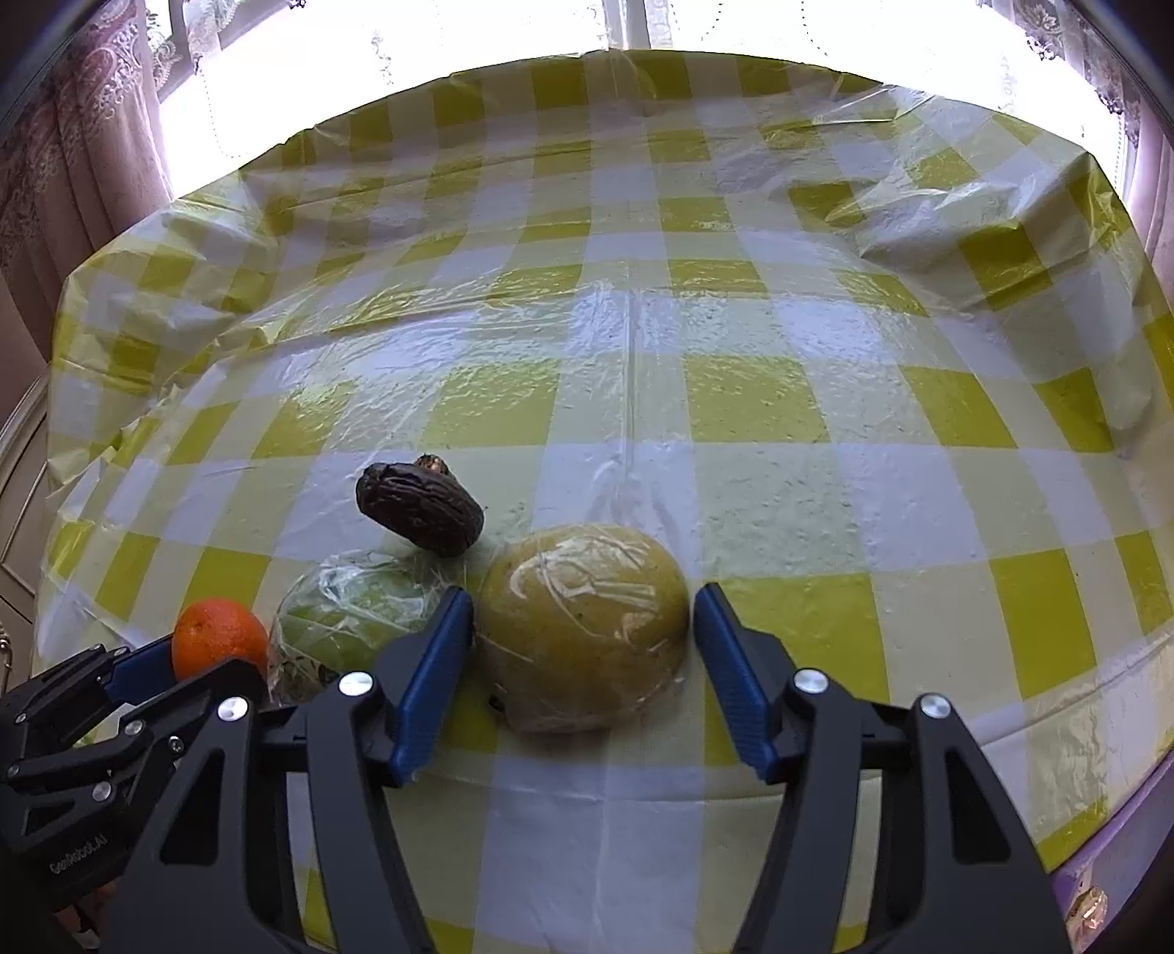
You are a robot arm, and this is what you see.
Ignore everything else; how wide is the wrapped yellow fruit @ (x=584, y=624)?
A) 2.1in B) 0.5in C) 1.0in D) 4.3in
A
What is the depth value of the wrapped yellow fruit @ (x=584, y=624)?
A) 4.0in B) 7.7in C) 15.0in
A
